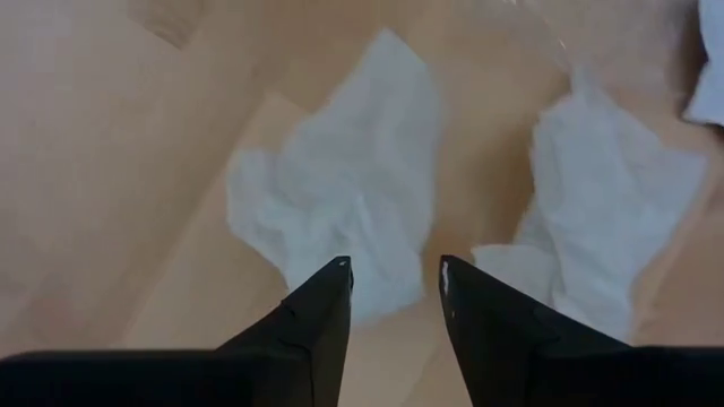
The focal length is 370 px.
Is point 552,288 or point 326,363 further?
point 552,288

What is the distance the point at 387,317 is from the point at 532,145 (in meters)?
0.104

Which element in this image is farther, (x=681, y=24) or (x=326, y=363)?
(x=681, y=24)

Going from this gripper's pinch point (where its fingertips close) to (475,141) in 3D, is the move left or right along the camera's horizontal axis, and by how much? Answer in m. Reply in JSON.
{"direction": "right", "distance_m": 0.041}

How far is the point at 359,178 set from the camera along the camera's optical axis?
162mm

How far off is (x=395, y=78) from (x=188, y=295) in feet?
0.436

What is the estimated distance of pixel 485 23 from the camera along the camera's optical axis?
0.169 m

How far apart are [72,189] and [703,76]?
29.1cm

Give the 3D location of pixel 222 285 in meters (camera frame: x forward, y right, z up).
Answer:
(0.160, -0.062, -0.034)

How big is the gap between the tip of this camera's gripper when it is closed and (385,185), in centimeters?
6.0

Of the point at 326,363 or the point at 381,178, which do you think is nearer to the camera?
the point at 326,363

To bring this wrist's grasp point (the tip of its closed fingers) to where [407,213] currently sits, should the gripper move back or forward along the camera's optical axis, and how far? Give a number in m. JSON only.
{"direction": "forward", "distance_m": 0.056}

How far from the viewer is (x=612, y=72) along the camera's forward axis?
6.83 inches

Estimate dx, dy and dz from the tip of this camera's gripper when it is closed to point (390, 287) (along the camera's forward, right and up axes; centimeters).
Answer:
(5.4, 0.2, -1.7)

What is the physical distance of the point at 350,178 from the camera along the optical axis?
16.2 centimetres

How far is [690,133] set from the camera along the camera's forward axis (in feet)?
0.577

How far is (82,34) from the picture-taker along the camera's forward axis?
15.6 cm

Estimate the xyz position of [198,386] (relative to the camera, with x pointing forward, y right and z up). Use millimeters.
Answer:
(36, -16, -18)

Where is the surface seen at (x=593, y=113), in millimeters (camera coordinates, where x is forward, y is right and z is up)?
(169, 107, 44)

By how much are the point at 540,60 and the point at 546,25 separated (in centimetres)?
1.7

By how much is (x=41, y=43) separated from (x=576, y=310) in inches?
10.32

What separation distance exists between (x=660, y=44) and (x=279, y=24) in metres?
0.181

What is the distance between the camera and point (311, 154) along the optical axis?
16.2 centimetres

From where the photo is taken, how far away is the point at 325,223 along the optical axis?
0.161 meters

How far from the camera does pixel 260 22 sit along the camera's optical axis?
16.2 centimetres
